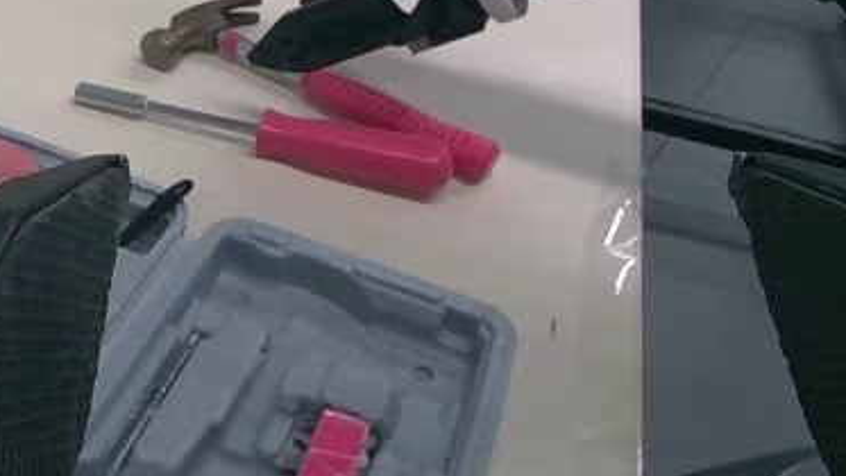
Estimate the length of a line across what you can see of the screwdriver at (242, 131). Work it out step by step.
Physical size ≈ 17.2 cm
Endpoints: (76, 98), (452, 173)
Size in the image = √((452 - 76)² + (173 - 98)²) = 383 px
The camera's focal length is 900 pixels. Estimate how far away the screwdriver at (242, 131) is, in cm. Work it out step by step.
Depth = focal length · physical size / size in the image = 900 · 17.2 / 383 = 40.4 cm
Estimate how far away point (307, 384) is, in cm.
28.2
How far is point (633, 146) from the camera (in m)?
0.444
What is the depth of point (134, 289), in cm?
30.1
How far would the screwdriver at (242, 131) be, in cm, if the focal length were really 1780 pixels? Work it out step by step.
Depth = focal length · physical size / size in the image = 1780 · 17.2 / 383 = 79.9 cm
